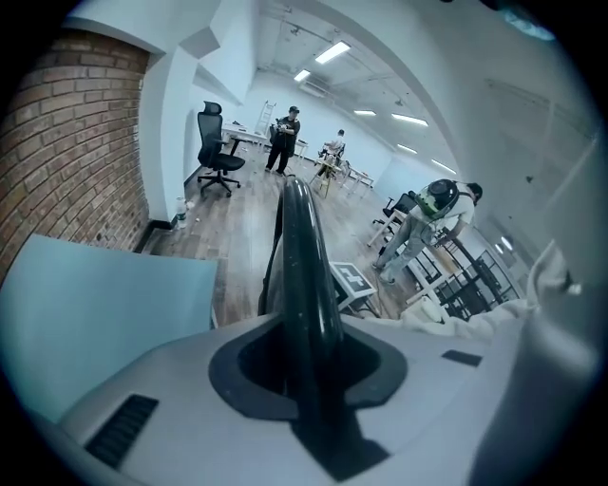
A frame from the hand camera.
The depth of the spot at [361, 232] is 2.73 m.
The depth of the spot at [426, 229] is 1.41 m.
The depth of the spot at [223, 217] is 1.53 m.
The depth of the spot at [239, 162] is 1.80 m.
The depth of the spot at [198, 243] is 1.16 m.
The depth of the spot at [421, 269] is 2.34 m.
